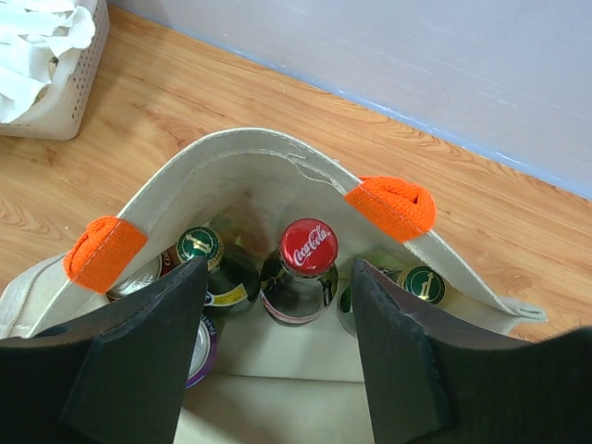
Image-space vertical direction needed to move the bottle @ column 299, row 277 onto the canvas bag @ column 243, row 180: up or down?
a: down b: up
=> b
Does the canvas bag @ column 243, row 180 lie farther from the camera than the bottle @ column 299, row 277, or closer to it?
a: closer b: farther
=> b
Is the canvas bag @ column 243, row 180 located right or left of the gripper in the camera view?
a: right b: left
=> b
